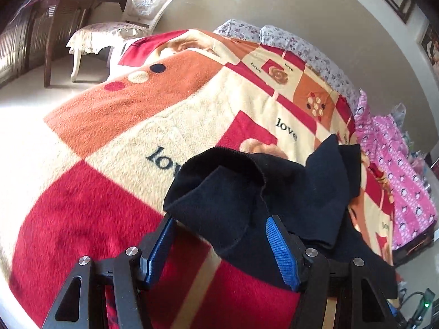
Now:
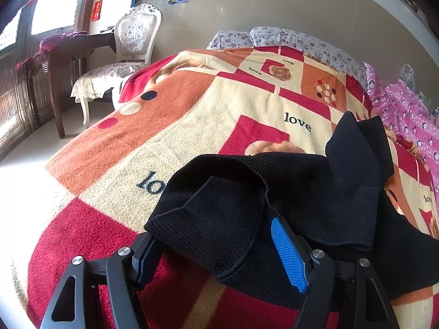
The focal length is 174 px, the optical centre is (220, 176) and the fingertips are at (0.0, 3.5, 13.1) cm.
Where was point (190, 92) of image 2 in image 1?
[197, 75]
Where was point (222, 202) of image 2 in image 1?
[225, 190]
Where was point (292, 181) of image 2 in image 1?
[279, 182]
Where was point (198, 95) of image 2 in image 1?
[204, 81]
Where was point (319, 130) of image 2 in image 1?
[303, 141]
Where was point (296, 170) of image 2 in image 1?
[283, 174]
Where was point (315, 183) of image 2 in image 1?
[294, 187]
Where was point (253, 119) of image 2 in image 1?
[250, 117]
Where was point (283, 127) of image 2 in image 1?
[274, 131]
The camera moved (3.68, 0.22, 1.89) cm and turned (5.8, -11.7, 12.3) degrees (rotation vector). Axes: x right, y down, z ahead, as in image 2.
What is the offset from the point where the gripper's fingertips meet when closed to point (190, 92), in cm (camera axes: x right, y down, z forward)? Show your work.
In image 1: (197, 75)
Lens distortion: too large to triangulate
Estimated depth ~ 29.3 cm
Right of the camera ~ -5.6 cm
Down from the camera ~ -15.5 cm
Offset = (right, down, depth) - fingertips = (-5.6, -15.5, 29.3) - (0.0, 3.5, 13.1) = (-5.6, -19.0, 16.2) cm
Between the fingers? no
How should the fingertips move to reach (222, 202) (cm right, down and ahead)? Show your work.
In image 1: (225, 190)
Lens distortion: small
With the camera's turn undone = (225, 190) rotated by (-5.8, 11.7, -12.3) degrees = (266, 203)
Disparity in x = 266 - 222 = 44 px
Pixels from centre = 266 - 220 = 46 px
Depth = (focal length * move right - pixels from centre * move ahead) / disparity = (174 * 3.68 - 46 * 1.89) / 44 = (640.32 - 86.94) / 44 = 553.38 / 44 = 12.6 cm
Right of the camera = (x - centre x) * depth / focal length = (222 - 220) * 12.6 / 174 = 0.1 cm
Down from the camera = (y - centre y) * depth / focal length = (202 - 176) * 12.6 / 174 = 1.9 cm
Offset = (right, down, depth) - fingertips = (0.1, 1.9, 12.6) - (0.0, 3.5, 13.1) = (0.1, -1.6, -0.5) cm
Between the fingers? maybe
